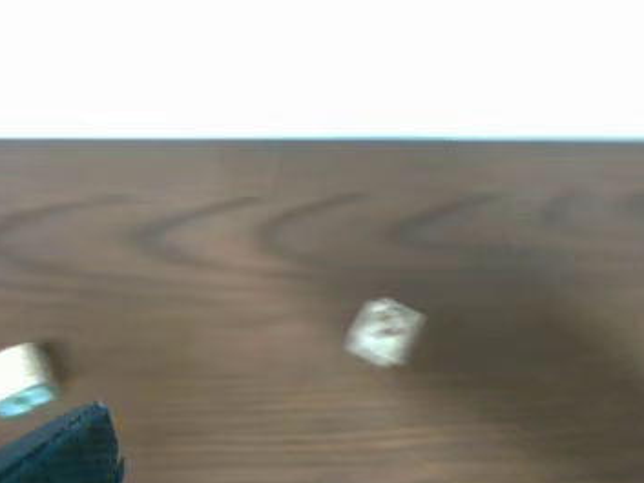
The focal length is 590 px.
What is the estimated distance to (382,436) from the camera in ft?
1.28

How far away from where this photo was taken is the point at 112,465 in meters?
0.10

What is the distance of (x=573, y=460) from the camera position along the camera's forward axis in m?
0.38

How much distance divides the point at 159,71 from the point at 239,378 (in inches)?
10.42

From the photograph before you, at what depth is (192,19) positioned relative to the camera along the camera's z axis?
1.539ft

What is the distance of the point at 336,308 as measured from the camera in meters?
0.44

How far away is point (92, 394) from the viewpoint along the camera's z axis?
40.9 cm

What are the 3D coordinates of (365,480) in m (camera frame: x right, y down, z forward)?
(0.029, 0.151, 0.376)

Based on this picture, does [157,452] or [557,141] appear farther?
[557,141]

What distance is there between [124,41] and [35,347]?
24.0cm

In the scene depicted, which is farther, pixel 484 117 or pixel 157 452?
pixel 484 117

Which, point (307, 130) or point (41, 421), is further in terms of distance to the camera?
point (307, 130)

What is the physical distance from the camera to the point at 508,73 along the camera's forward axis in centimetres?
50.7

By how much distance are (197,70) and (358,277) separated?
221 millimetres

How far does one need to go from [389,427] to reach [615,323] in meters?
0.20

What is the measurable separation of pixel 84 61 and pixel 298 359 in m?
0.30

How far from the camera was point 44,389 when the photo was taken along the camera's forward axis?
386 mm

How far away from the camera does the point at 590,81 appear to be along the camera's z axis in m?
0.51

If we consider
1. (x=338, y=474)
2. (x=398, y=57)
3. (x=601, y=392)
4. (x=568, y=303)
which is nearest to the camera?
(x=338, y=474)

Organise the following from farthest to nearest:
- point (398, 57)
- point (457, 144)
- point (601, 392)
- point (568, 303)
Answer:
point (457, 144), point (398, 57), point (568, 303), point (601, 392)

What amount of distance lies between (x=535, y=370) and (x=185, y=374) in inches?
9.67

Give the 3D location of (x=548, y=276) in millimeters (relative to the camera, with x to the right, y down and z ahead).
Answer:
(183, 28, 459)

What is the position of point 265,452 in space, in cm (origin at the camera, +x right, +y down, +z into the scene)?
(-3.4, 13.5, 38.7)
